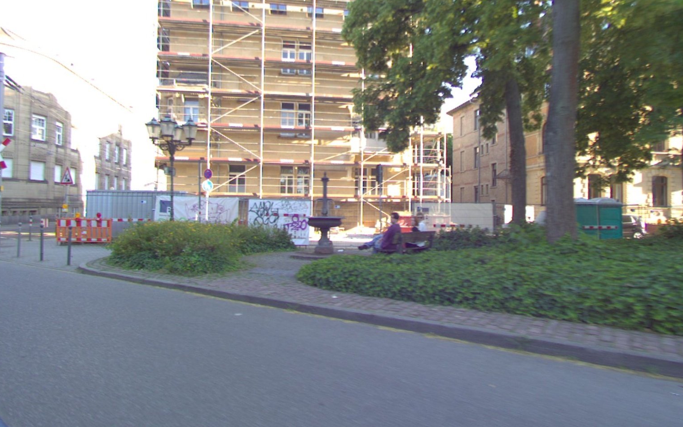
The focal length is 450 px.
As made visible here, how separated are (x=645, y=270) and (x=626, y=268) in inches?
9.8

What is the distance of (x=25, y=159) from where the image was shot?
4033 cm

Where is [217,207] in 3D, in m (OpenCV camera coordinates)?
(-4.97, -0.23, 17.90)

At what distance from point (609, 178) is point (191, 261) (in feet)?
102

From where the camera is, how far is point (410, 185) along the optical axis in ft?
97.3

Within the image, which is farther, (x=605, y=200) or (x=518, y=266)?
(x=605, y=200)

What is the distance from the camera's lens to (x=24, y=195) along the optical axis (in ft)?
132

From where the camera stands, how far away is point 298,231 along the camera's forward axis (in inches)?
716

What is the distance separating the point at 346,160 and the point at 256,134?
5.94 meters

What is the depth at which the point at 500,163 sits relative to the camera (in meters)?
41.8

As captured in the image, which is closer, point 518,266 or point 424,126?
point 518,266

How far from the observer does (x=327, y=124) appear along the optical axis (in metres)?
28.8

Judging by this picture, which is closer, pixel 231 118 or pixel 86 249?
pixel 86 249

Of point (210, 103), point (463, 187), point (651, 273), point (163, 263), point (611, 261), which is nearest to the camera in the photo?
point (651, 273)

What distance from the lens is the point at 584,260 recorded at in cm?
725

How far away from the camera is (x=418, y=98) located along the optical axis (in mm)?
12281

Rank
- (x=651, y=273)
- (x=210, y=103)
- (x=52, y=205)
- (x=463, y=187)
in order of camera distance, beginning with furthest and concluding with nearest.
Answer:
(x=463, y=187) > (x=52, y=205) > (x=210, y=103) > (x=651, y=273)

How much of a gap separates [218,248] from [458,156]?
4503 cm

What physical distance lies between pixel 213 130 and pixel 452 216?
631 inches

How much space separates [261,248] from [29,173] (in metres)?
37.8

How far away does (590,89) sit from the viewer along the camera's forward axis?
60.9ft

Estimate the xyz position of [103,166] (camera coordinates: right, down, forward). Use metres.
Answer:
(-30.02, -5.82, 56.35)

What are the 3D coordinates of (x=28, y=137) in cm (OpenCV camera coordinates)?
(-2848, -676, 4037)
